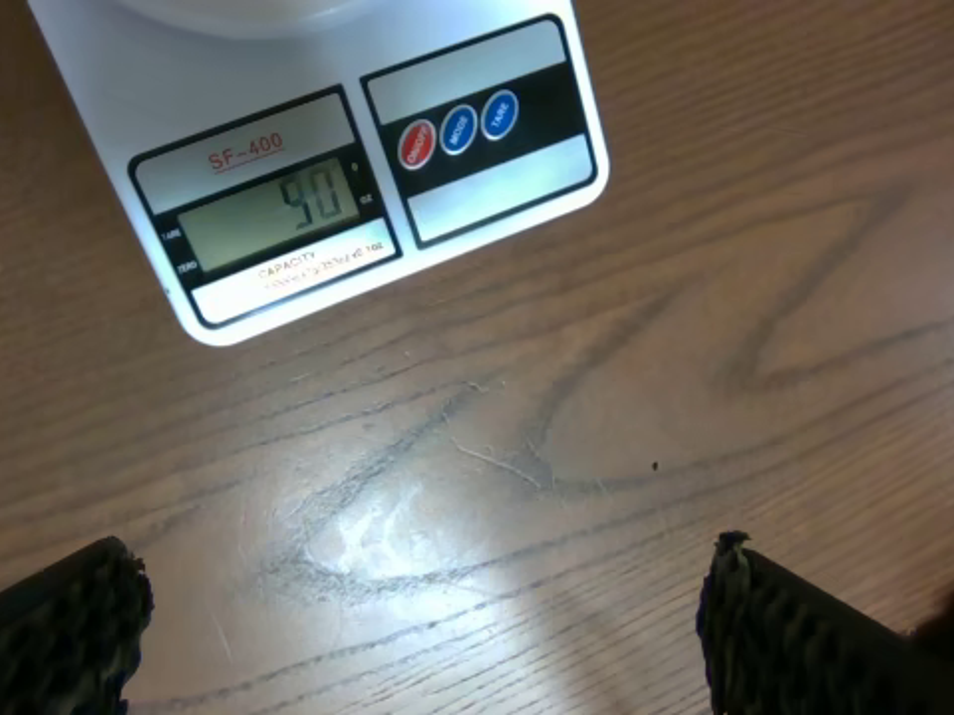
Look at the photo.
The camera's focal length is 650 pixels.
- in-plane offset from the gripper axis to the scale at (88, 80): Left: 3.7 inches, up: 2.5 inches
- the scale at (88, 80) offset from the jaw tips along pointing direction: 4.8 inches
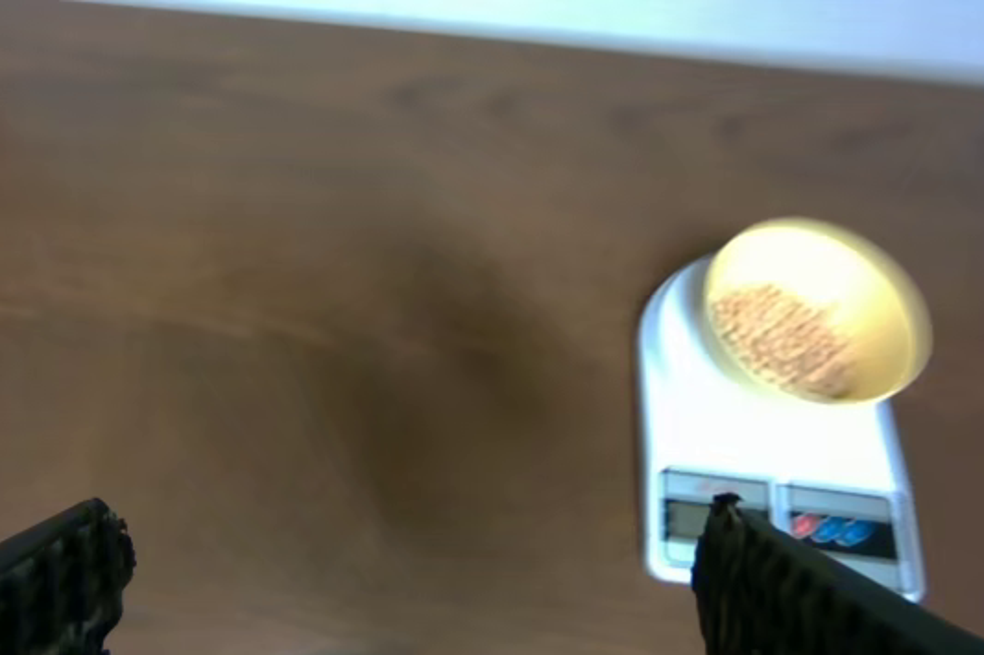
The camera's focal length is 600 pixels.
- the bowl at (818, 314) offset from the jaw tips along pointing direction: 10.9 inches
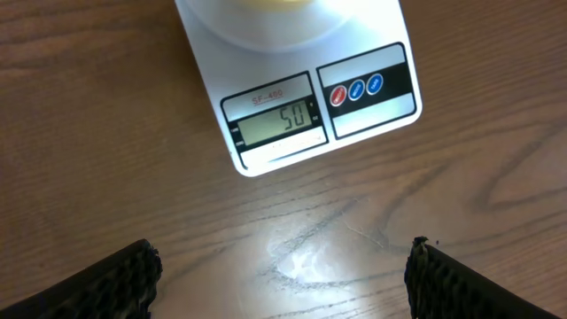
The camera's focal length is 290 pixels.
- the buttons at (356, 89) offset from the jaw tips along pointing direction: 5.6 inches
